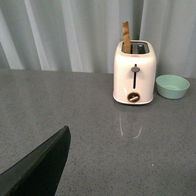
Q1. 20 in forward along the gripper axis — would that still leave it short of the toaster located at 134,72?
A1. No

